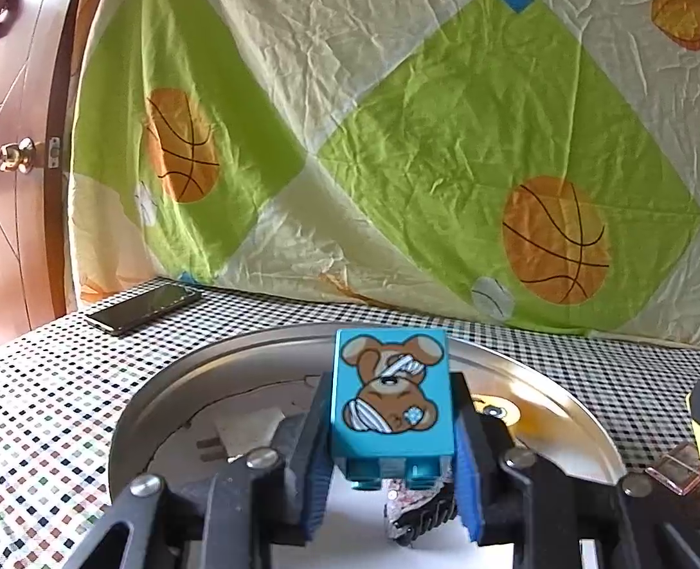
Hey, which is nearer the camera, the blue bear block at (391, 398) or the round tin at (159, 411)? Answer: blue bear block
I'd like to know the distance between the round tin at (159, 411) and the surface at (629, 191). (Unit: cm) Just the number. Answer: 54.0
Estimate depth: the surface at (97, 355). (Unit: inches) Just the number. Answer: 13.3
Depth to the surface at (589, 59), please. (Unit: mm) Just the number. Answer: 361
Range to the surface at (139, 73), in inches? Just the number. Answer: 18.7
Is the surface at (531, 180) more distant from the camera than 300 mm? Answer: yes
